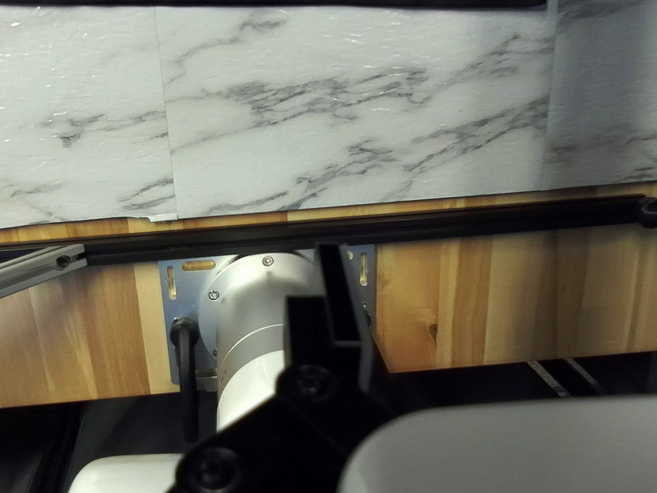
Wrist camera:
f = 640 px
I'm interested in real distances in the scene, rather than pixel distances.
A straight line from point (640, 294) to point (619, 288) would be 22 mm long.
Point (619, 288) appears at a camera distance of 621 mm.
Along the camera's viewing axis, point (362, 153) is 533 mm out.
